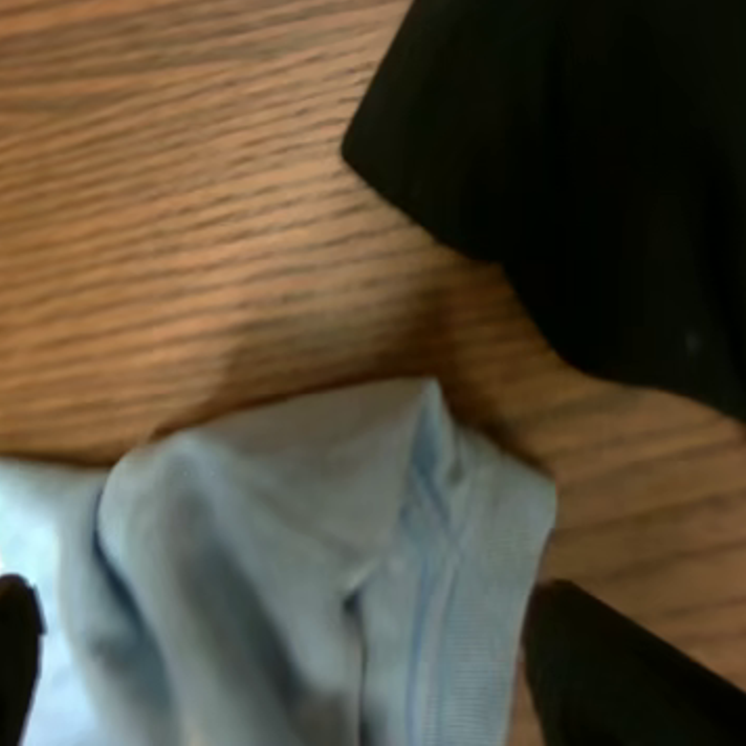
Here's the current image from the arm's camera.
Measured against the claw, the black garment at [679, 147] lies right.
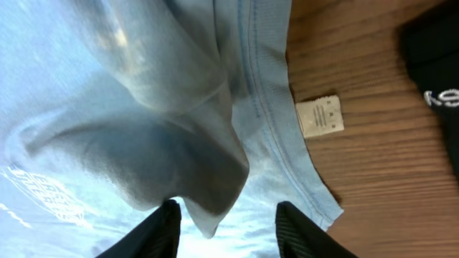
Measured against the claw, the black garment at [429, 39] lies right.
